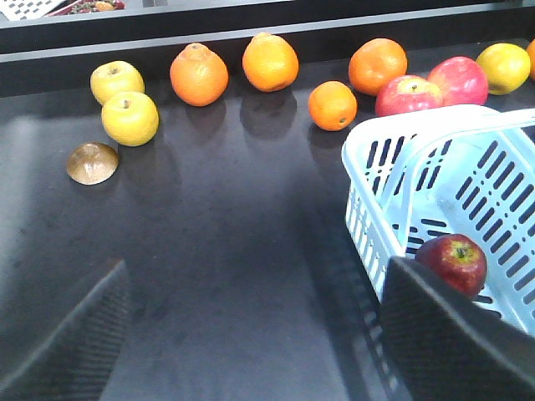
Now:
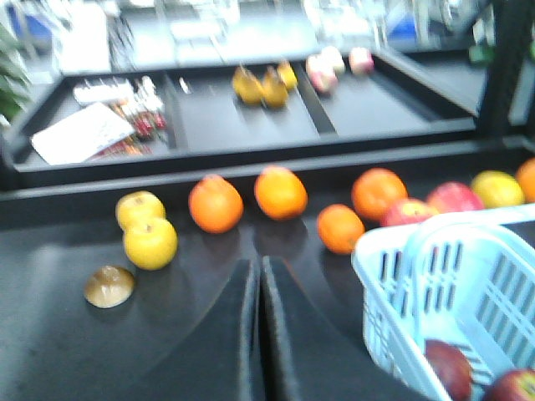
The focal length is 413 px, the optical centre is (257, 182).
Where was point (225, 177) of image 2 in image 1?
[209, 41]
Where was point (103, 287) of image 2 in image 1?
[85, 165]
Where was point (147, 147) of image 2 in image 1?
[119, 1]
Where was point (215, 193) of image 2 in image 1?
[197, 64]
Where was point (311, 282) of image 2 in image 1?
[298, 161]
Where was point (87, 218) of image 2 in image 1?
[60, 86]
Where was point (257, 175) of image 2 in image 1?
[245, 40]
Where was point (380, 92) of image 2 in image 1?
out of view
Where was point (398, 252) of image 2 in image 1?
[388, 140]
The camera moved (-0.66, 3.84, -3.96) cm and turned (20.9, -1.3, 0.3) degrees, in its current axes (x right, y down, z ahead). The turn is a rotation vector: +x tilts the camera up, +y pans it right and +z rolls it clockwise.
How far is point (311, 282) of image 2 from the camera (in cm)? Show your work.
Match in image 1: (298, 161)
Lens distortion: small
Corrected for the turn = (298, 161) rotated by (-20.9, 1.3, -0.3) degrees = (310, 316)
Parallax in y = 316 - 282 = 34 px
Pixels from centre = 316 - 182 = 134 px
Depth = (focal length * move down - pixels from centre * move ahead) / parallax = (413 * 3.84 - 134 * (-3.96)) / 34 = (1585.92 - (-530.64)) / 34 = 2116.56 / 34 = 62.3 cm
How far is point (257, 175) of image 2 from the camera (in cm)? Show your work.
Match in image 1: (245, 40)
Lens distortion: small
Corrected for the turn = (245, 40) rotated by (-20.9, 1.3, -0.3) degrees = (255, 196)
Parallax in y = 196 - 175 = 21 px
Pixels from centre = 196 - 182 = 14 px
Depth = (focal length * move down - pixels from centre * move ahead) / parallax = (413 * 3.84 - 14 * (-3.96)) / 21 = (1585.92 - (-55.44)) / 21 = 1641.36 / 21 = 78.2 cm
